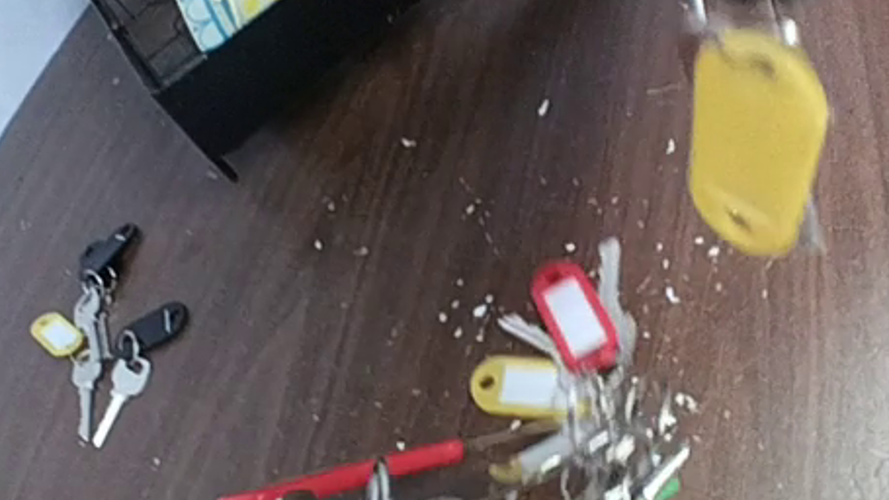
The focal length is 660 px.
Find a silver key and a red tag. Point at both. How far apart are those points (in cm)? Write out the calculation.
Silver key: at (129, 372), depth: about 32.4 cm
Red tag: at (565, 293), depth: about 23.4 cm
Offset in the image plane: about 20.3 cm
Depth offset = 32.4 - 23.4 = 9.0 cm
Straight-line distance = sqrt(offset in the image plane^2 + depth offset^2) = sqrt(20.3^2 + 9.0^2) = 22.2 cm
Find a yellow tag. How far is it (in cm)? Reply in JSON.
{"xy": [761, 102], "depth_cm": 8.1}
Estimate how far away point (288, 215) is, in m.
0.333
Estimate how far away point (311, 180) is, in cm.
33.7
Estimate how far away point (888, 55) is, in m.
0.224
